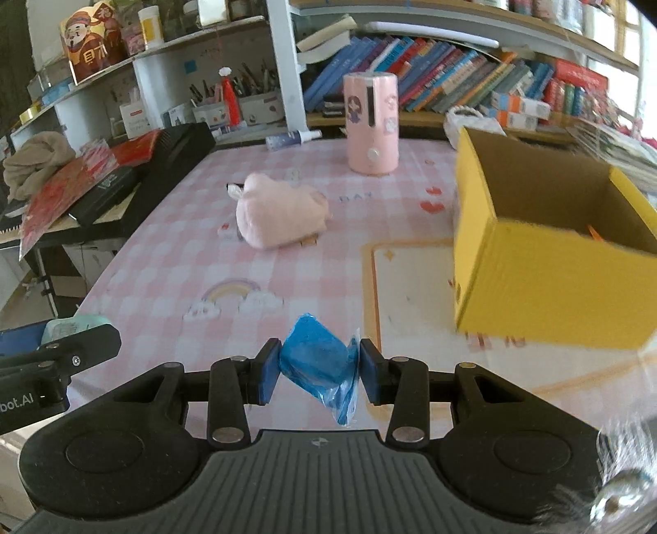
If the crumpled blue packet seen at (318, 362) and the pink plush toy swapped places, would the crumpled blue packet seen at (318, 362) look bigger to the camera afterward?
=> No.
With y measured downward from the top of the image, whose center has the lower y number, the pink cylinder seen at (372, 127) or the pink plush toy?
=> The pink cylinder.
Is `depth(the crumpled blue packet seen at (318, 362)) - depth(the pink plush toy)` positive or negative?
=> Negative.
